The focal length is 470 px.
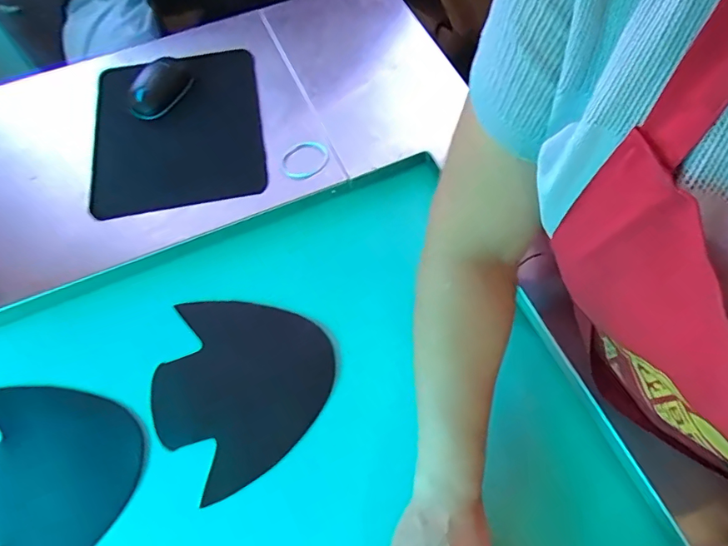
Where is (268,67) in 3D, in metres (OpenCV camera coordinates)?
(-0.133, -0.286, 0.655)

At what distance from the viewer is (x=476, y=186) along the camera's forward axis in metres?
0.312

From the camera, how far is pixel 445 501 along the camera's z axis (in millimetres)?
374

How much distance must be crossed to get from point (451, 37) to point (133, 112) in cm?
88.8

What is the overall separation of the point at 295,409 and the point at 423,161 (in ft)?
1.078

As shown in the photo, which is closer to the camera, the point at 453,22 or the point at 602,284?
the point at 602,284

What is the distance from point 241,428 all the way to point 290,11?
578mm

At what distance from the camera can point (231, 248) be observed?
556 millimetres

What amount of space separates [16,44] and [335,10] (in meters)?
1.280

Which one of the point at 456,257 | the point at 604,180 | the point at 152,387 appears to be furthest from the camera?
the point at 152,387

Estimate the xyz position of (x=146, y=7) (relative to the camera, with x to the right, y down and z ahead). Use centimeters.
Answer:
(-52.2, -63.8, 112.9)

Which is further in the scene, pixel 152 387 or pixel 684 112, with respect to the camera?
pixel 152 387

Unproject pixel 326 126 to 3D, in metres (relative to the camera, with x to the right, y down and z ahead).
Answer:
(-0.051, -0.199, 0.643)

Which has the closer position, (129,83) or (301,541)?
(301,541)

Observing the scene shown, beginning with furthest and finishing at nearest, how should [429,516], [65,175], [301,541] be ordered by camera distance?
[65,175], [301,541], [429,516]

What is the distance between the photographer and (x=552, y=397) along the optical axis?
465 mm

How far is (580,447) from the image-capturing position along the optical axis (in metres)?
0.449

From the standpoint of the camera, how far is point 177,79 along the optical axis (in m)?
0.614

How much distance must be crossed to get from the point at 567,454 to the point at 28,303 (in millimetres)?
583

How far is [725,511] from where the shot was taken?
0.508m

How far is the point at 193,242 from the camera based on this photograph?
0.537 metres

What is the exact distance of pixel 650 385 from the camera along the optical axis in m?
0.304

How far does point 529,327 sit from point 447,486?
0.600 feet
